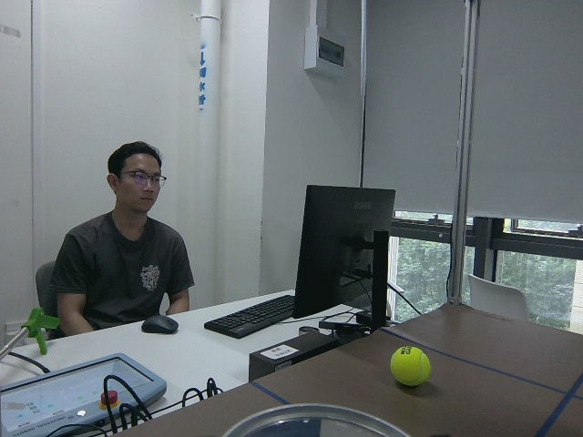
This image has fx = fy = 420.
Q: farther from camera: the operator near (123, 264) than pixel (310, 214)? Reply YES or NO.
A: YES
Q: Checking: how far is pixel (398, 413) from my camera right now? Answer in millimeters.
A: Around 657 millimeters
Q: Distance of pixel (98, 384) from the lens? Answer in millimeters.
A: Around 846 millimeters
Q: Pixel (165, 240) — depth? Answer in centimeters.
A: Around 164.2 centimeters
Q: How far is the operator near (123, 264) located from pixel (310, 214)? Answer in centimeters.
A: Around 86.8 centimeters
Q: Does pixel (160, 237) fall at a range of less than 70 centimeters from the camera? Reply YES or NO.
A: NO
